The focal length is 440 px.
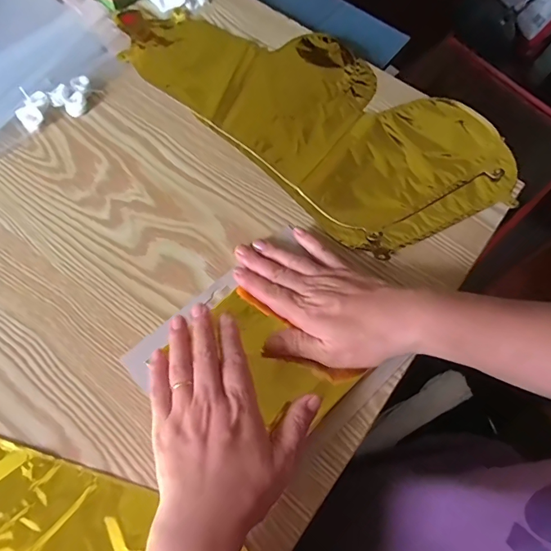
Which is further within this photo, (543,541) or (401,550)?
(401,550)

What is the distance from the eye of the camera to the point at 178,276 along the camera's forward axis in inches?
15.59

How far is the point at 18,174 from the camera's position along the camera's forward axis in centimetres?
43.5

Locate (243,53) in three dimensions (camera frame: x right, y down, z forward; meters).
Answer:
(-0.037, -0.258, 0.515)

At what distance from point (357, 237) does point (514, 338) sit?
162 mm

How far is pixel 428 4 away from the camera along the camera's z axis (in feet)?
5.482

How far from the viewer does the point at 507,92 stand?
2.889 ft

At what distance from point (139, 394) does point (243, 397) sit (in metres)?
0.102

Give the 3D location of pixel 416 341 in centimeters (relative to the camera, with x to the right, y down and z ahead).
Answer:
(10.5, 5.0, 32.3)

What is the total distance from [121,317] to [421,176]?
32.3cm

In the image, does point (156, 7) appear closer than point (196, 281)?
No

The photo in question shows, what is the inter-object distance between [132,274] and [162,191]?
9.1cm

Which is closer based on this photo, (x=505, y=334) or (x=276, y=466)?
(x=276, y=466)

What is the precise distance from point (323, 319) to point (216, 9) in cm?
43.1

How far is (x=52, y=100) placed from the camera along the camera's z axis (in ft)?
1.520

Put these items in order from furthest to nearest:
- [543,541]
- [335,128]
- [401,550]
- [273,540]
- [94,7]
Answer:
[94,7] > [335,128] > [273,540] > [401,550] > [543,541]

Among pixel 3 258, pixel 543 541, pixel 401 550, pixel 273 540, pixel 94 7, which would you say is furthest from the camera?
pixel 94 7

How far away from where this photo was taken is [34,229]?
41.2cm

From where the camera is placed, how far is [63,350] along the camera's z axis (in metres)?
0.366

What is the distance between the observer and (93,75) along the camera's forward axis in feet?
1.614

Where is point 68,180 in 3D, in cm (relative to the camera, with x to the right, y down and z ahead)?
(-20.3, -9.3, 43.7)

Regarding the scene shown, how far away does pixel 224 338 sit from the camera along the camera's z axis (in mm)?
333

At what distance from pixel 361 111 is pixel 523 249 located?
0.514 metres
